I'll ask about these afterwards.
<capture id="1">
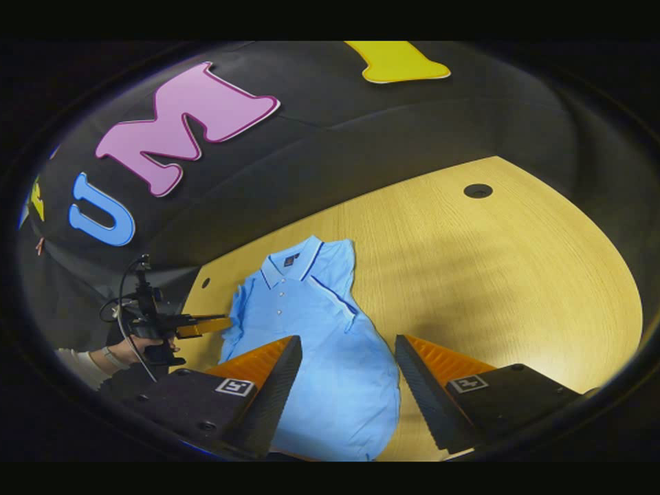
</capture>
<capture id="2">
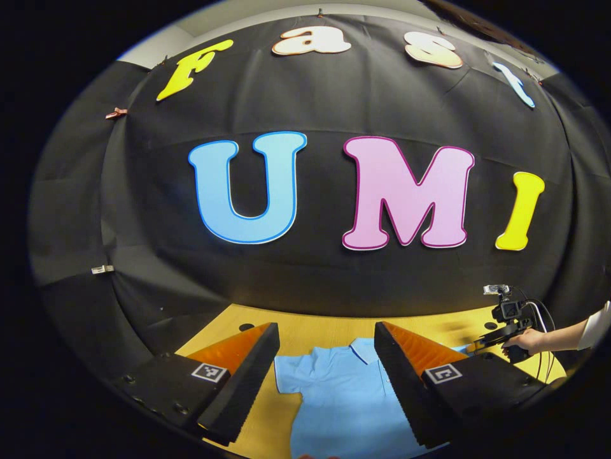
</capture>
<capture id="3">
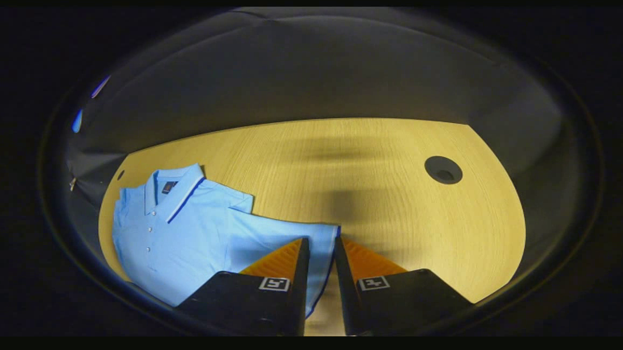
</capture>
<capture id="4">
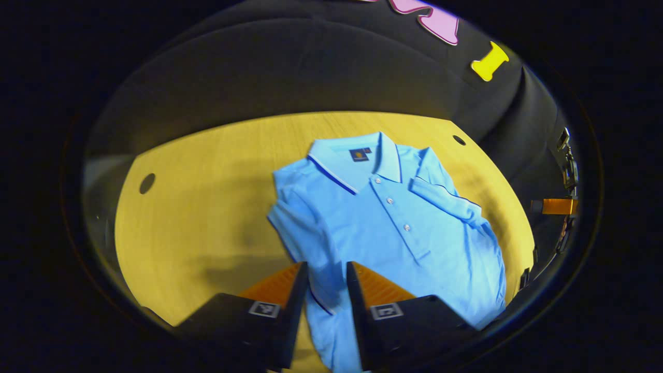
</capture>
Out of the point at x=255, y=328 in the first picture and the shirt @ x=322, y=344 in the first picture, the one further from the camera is the point at x=255, y=328 in the first picture.
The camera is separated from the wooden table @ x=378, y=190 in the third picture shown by 0.191 m.
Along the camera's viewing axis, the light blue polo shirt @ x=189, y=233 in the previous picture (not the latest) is 0.172 m out.
